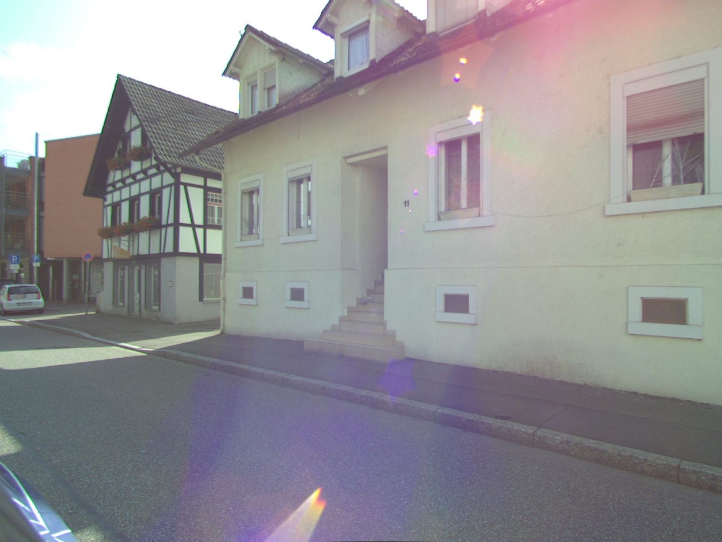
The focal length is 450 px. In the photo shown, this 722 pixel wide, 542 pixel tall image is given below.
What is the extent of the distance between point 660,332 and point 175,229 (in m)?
14.7

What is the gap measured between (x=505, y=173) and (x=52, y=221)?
1293 inches

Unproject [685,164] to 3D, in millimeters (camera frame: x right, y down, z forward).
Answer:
(4244, -1347, 5687)

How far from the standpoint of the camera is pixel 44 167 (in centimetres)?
3539

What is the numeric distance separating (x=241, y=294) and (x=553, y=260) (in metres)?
8.37

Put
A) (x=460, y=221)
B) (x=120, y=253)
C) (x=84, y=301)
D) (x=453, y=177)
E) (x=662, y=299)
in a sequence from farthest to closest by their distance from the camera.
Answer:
(x=84, y=301), (x=120, y=253), (x=453, y=177), (x=460, y=221), (x=662, y=299)

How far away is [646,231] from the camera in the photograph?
5596 mm

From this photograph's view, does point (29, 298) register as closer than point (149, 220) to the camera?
No

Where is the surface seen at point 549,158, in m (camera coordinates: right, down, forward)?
(2.76, -1.60, 6.47)

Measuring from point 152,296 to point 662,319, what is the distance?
17.0m

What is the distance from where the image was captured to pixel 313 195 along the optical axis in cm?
1108

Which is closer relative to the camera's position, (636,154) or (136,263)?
(636,154)

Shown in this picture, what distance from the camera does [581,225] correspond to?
6134 millimetres

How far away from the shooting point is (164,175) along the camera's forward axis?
16427 mm

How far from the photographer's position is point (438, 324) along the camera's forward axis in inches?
306

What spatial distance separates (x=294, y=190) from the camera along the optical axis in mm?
10959

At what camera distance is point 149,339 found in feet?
42.9

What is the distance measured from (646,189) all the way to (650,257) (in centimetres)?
84

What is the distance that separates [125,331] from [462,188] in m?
12.3

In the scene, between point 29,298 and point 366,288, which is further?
point 29,298

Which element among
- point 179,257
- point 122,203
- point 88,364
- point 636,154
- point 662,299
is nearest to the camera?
point 662,299

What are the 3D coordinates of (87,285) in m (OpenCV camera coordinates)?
(-19.43, 0.97, 32.96)

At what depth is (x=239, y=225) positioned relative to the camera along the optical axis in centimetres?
1240
